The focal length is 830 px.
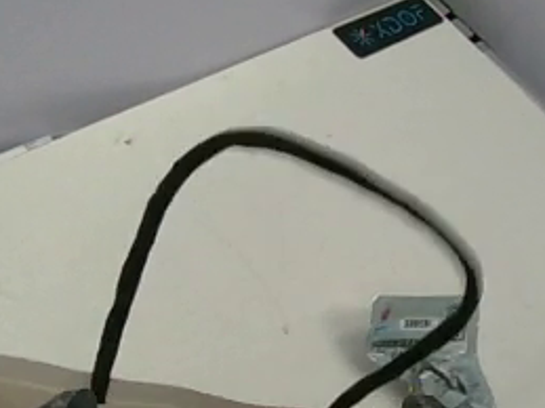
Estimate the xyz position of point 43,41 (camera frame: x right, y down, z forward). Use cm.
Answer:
(-12.3, -8.6, 45.9)

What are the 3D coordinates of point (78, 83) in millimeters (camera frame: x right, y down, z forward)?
(-115, -71, 508)

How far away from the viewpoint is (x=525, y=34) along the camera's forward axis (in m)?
0.721

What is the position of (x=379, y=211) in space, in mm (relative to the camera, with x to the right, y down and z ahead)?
(72, 6, 556)

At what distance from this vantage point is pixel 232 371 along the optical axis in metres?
0.450

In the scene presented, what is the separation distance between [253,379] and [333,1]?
320mm

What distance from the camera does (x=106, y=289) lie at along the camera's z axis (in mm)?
458

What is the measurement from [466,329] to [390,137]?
16.5 cm

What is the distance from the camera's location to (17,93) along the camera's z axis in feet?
1.563

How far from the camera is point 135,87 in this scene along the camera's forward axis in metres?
0.550

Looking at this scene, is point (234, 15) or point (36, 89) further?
point (234, 15)

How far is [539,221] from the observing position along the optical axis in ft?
1.959

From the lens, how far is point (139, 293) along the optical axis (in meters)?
0.463

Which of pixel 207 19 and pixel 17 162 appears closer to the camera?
pixel 17 162

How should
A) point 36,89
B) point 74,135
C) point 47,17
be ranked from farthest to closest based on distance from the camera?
point 74,135, point 36,89, point 47,17

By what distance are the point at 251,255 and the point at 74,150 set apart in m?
0.125

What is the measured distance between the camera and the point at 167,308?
1.516ft

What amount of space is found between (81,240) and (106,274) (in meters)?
0.026

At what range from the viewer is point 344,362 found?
474 mm

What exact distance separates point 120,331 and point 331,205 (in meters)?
0.173

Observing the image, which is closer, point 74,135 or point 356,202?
point 74,135

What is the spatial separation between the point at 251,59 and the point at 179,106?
79mm

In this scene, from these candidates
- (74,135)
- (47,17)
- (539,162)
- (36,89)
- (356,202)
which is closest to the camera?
(47,17)
